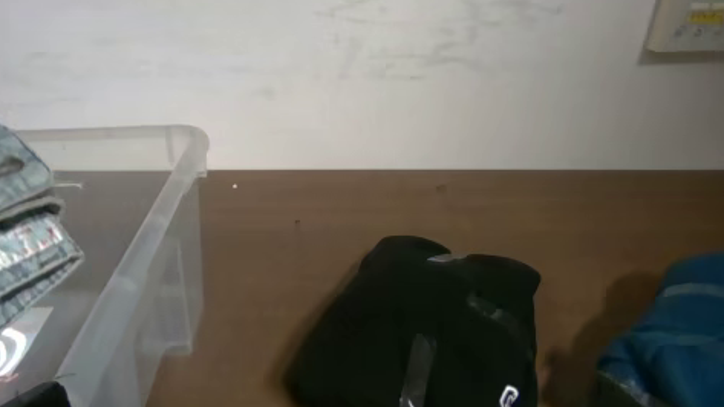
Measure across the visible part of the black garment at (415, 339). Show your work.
Real size ≈ 13.1 cm
Edge pixels: (326, 309), (536, 381)
Size in the image = √((536 - 326)² + (381 - 309)²) = 222 px
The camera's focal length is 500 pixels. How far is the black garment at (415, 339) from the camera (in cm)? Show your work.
Depth = focal length · real size / size in the image = 500 · 13.1 / 222 = 29.5 cm
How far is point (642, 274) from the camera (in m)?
0.43
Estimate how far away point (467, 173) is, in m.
0.62
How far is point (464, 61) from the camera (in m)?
0.57
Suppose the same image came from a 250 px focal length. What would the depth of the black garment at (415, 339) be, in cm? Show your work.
Depth = focal length · real size / size in the image = 250 · 13.1 / 222 = 14.8 cm
